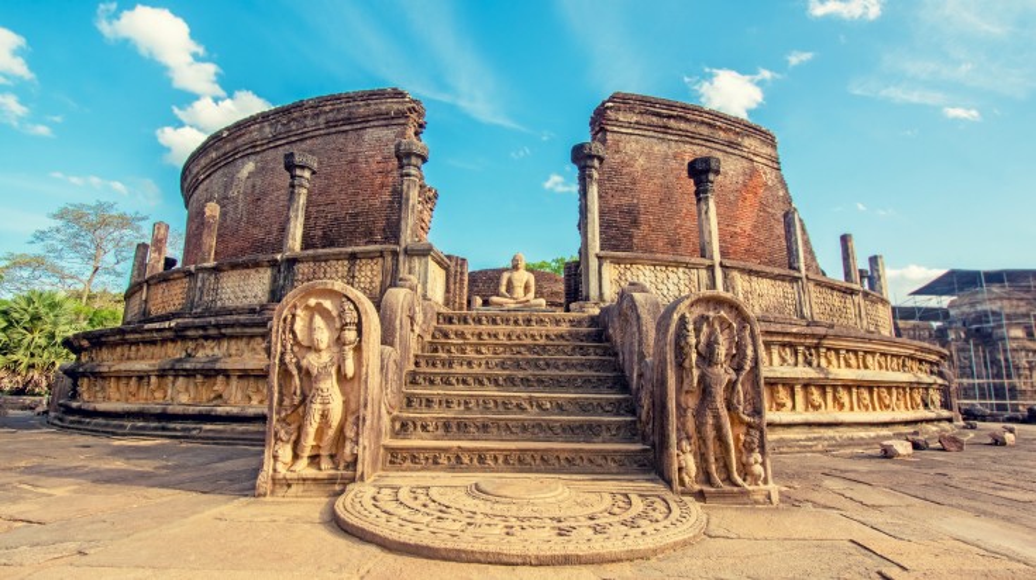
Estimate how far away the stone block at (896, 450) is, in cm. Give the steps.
Edges: (880, 450), (913, 448)
Real size ≈ 37.1 cm
Size in pixels = √((913 - 880)² + (450 - 448)²) = 33 px
Focal length ≈ 500 px
Depth = focal length · real size / size in pixels = 500 · 37.1 / 33 = 562.1 cm
